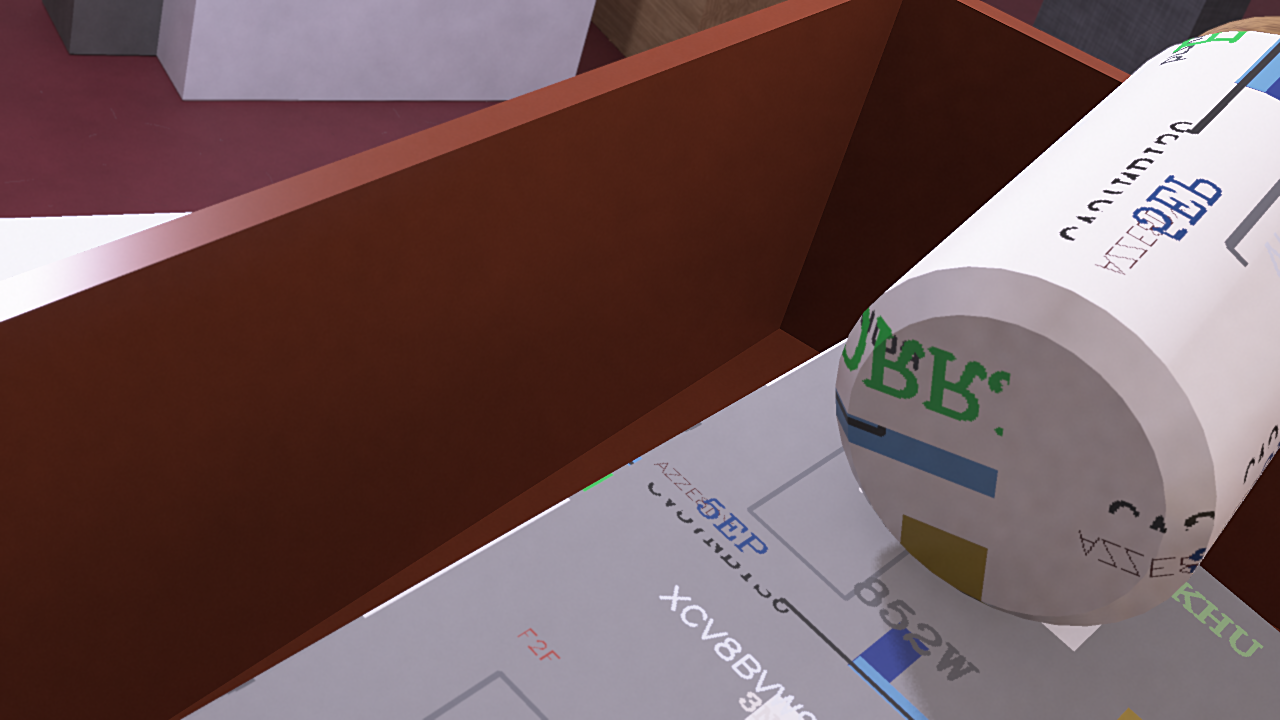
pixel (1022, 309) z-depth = 283 mm.
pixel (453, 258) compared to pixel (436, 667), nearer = Pixel (436, 667).
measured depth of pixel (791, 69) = 441 mm.
